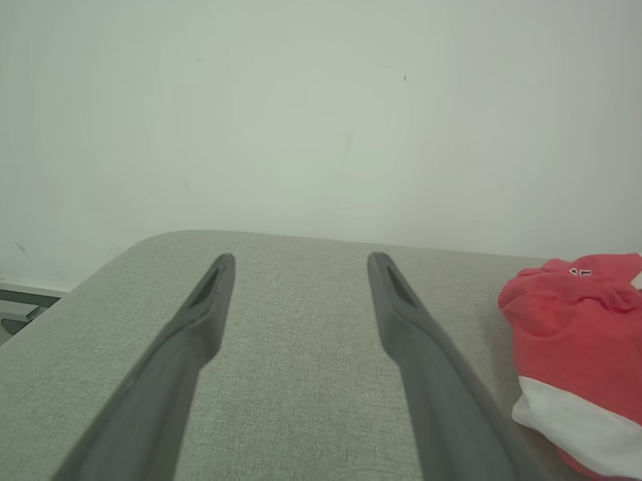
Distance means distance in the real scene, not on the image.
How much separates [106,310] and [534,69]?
2.391 ft

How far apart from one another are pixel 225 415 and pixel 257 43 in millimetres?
591

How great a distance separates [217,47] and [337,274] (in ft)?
1.56

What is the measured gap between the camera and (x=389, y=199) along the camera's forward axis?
0.65 m

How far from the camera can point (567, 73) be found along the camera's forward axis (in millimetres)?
558

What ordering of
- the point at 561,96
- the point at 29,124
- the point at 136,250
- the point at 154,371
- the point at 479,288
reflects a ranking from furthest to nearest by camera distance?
the point at 29,124 > the point at 561,96 > the point at 136,250 > the point at 479,288 > the point at 154,371

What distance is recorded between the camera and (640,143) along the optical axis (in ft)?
1.93

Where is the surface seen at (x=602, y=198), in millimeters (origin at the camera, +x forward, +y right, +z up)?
(627, 532, 79)

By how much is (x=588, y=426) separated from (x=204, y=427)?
0.795ft

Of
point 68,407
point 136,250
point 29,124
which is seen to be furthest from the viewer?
point 29,124

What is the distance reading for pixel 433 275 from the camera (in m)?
0.41

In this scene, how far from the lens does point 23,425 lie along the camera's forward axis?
0.20 meters

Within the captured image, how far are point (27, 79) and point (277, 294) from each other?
73.0cm

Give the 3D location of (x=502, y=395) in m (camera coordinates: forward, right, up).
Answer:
(0.249, 0.140, -0.120)

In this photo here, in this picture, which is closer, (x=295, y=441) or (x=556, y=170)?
(x=295, y=441)

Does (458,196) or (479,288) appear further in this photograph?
(458,196)

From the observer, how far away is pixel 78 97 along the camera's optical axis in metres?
0.62

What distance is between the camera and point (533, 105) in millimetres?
579

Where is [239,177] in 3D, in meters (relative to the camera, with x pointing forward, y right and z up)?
(0.655, -0.166, 0.130)

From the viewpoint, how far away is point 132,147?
2.122 ft

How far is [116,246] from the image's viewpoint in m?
0.73

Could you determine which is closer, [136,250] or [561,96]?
[136,250]

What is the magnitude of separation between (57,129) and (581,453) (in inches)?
36.43
